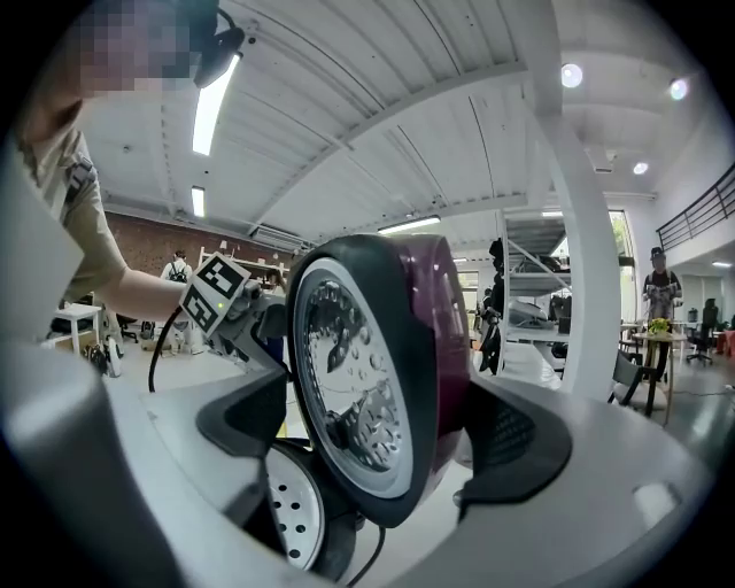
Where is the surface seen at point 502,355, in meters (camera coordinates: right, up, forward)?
(0.889, -0.450, 0.979)

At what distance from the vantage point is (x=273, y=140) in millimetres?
1452

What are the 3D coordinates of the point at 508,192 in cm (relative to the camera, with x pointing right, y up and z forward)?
(196.4, 141.9, 192.4)

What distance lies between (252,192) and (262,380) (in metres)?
3.578

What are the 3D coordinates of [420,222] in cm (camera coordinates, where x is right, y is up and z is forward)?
(75.1, 106.1, 254.6)

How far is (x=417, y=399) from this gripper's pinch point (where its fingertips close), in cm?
4.8

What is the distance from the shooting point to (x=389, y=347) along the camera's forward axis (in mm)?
72

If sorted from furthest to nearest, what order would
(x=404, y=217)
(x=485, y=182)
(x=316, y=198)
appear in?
1. (x=404, y=217)
2. (x=316, y=198)
3. (x=485, y=182)

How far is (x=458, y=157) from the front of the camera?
5.207 feet

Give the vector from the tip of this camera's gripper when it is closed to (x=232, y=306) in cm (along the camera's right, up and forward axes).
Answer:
(-17.4, 3.2, 8.0)

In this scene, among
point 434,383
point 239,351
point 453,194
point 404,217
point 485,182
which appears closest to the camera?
point 434,383

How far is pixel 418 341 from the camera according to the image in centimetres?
6.8

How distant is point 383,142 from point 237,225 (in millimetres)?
3935

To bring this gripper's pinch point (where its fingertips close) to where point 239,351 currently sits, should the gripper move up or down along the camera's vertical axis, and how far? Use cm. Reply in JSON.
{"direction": "down", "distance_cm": 2.4}

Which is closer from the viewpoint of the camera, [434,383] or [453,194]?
[434,383]

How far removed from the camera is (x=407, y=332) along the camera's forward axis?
7.0cm

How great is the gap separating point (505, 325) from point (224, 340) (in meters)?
1.365

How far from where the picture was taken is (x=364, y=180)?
224.8cm

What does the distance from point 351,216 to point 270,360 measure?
358.6 centimetres

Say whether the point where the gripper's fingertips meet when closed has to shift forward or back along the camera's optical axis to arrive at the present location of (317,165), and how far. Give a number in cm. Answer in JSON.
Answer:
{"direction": "forward", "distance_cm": 160.1}

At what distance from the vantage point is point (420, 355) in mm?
67

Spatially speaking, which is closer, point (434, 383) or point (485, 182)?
point (434, 383)

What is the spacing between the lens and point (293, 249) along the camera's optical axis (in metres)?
4.764

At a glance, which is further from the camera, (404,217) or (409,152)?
(404,217)

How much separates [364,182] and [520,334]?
2587 millimetres

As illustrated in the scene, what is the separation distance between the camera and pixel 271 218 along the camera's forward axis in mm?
3492

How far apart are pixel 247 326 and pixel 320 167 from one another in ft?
7.165
